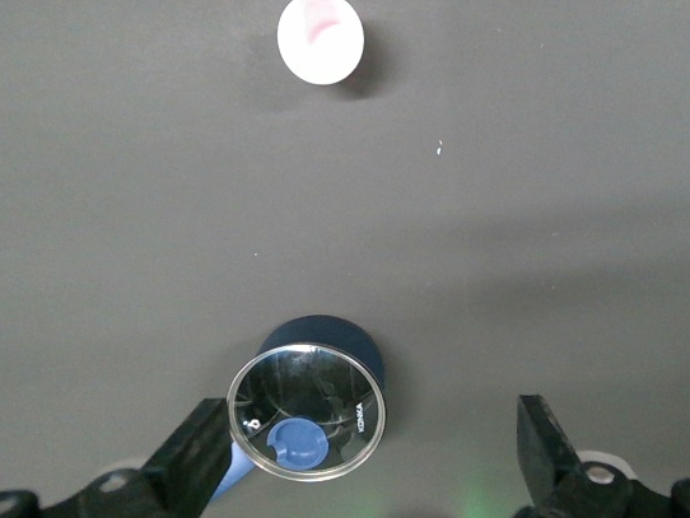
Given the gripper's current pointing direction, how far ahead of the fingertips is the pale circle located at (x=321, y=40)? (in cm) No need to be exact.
Around 35 centimeters
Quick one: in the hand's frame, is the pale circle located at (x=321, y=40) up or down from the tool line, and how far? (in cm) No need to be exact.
23 centimeters up
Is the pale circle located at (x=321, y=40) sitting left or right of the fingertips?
Left
